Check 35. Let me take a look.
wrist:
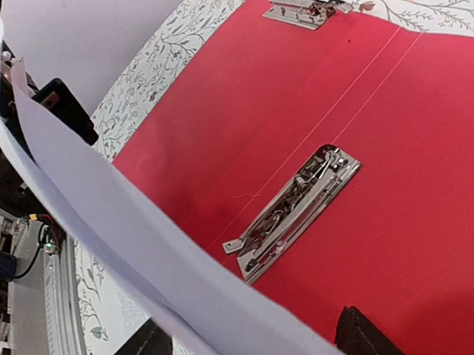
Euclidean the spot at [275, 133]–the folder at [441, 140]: 11.9 cm.
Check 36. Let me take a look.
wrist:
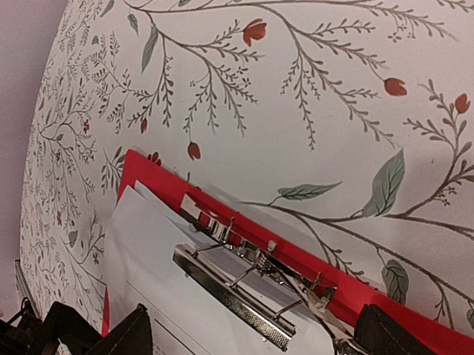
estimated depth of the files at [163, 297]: 16.8 cm.
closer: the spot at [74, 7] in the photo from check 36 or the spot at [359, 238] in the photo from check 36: The spot at [359, 238] in the photo from check 36.
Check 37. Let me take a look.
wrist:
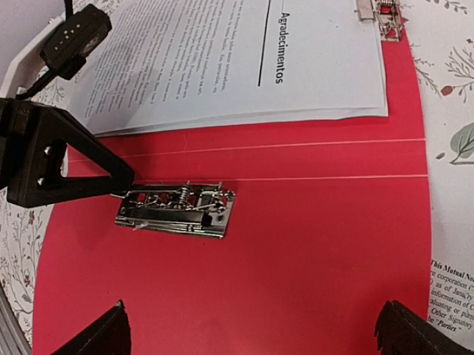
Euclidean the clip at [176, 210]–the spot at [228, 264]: 5.1 cm.
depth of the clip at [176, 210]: 19.1 cm.
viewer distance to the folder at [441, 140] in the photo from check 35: 13.6 cm.
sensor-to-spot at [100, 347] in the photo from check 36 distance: 6.7 cm.
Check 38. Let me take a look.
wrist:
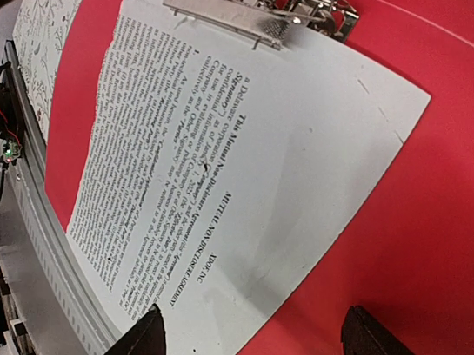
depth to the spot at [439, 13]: 6.7 cm.
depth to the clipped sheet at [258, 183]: 10.9 cm.
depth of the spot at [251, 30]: 9.4 cm.
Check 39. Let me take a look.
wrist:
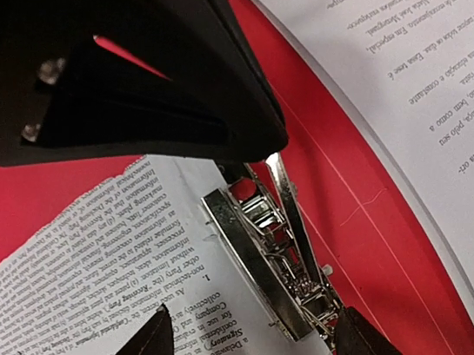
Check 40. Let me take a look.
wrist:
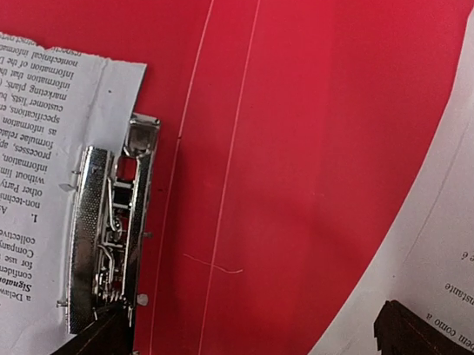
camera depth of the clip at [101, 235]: 9.5 cm.
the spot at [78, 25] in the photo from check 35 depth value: 51.0 cm.
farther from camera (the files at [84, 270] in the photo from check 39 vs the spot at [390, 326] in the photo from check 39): The files at [84, 270] in the photo from check 39.
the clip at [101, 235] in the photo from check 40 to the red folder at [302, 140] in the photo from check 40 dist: 8.2 cm.
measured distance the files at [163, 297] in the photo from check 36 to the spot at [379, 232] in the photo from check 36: 12.9 cm.
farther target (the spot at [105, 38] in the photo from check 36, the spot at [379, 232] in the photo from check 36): The spot at [105, 38] in the photo from check 36.
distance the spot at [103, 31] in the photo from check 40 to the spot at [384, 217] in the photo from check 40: 13.8 cm.
